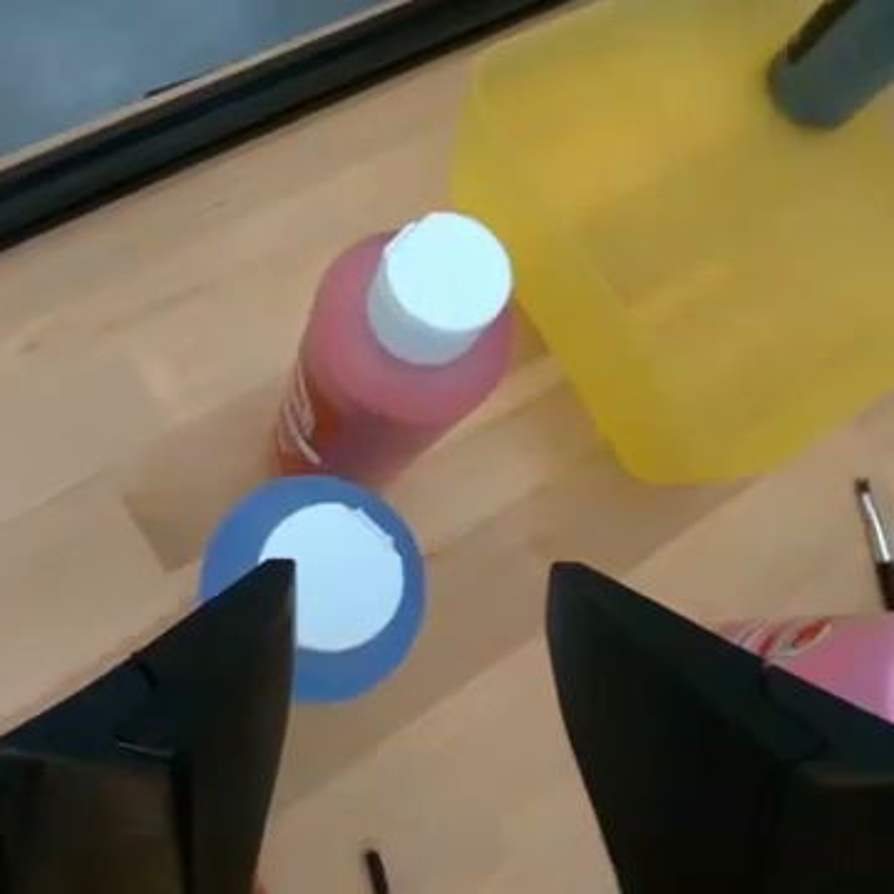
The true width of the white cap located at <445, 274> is 3.3 cm.
